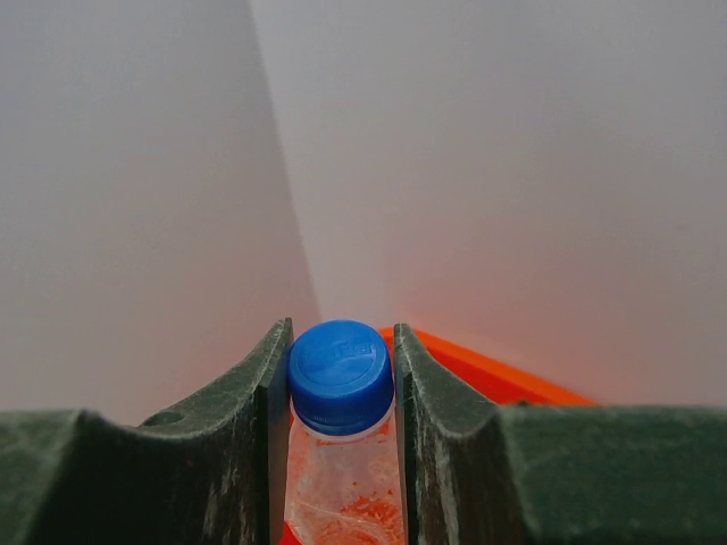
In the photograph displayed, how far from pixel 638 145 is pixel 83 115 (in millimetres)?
455

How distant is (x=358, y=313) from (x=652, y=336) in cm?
34.0

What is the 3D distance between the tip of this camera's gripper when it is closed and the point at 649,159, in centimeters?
23.9

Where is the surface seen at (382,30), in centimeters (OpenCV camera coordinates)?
(1.3, -20.6, 37.0)

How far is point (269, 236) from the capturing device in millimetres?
571

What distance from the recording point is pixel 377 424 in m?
0.127

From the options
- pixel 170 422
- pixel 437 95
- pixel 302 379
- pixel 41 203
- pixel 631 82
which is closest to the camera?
pixel 170 422

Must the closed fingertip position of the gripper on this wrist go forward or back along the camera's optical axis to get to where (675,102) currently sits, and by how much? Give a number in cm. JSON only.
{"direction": "forward", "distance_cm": 10.2}

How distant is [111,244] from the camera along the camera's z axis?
0.445 meters

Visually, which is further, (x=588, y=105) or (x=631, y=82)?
(x=588, y=105)

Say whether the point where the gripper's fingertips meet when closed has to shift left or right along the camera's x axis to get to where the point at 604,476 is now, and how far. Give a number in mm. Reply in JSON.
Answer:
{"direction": "right", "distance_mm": 22}

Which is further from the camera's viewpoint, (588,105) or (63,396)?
(63,396)

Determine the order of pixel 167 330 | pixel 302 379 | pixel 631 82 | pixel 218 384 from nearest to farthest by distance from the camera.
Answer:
1. pixel 218 384
2. pixel 302 379
3. pixel 631 82
4. pixel 167 330

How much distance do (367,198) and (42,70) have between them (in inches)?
12.20

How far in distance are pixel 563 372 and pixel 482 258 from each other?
0.409 feet

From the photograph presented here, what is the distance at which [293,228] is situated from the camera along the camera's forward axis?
0.593 meters

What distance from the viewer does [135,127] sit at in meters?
0.437

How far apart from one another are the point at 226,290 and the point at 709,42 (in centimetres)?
49.1

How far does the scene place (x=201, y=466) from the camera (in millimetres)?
61

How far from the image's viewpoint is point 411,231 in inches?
17.76

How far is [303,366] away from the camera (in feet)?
0.412

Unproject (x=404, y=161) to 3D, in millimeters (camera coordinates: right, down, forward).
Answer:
(35, -107, 417)

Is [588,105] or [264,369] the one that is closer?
[264,369]

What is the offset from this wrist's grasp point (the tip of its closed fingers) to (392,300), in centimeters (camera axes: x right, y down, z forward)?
(3.5, 0.9, 37.2)

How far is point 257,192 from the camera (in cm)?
54.6

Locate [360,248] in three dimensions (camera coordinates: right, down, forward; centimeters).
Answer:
(-0.8, -3.2, 52.1)

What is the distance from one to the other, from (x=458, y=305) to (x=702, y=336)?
0.670ft
